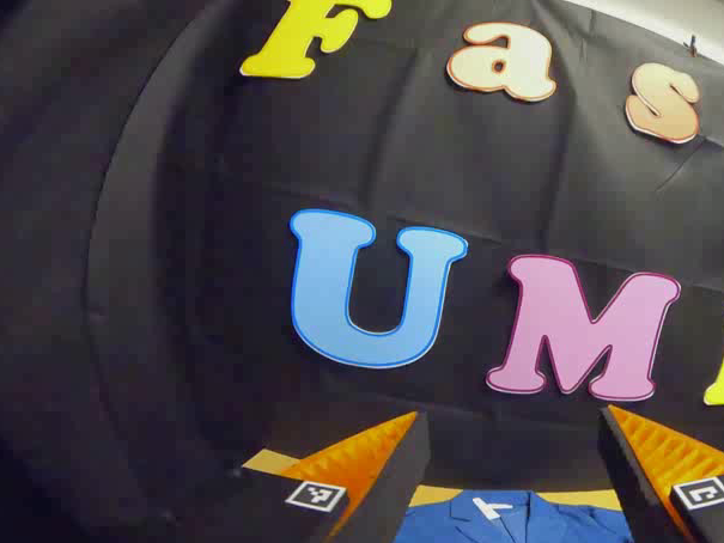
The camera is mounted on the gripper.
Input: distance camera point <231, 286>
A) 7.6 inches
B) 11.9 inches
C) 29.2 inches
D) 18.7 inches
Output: C) 29.2 inches
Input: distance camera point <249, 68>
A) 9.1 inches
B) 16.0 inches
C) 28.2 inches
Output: C) 28.2 inches
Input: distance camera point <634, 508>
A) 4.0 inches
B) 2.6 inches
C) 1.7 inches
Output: B) 2.6 inches
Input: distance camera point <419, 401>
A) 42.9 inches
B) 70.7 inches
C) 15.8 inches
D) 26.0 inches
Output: D) 26.0 inches
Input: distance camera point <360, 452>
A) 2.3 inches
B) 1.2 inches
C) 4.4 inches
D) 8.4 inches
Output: C) 4.4 inches
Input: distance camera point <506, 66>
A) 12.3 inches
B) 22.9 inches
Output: B) 22.9 inches
